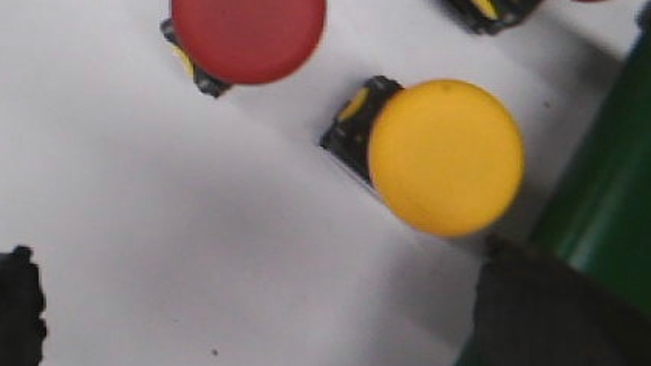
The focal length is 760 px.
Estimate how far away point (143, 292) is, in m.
0.256
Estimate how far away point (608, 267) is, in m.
0.197
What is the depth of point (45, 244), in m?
0.254
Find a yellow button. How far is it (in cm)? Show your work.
Location: (447, 153)
Edge pixels: (368, 158), (523, 158)
Size in pixels = 523 - 368 = 155 px
Real size ≈ 3.8 cm
Depth = focal length × real size / size in pixels = 760 × 3.8 / 155 = 18.6 cm
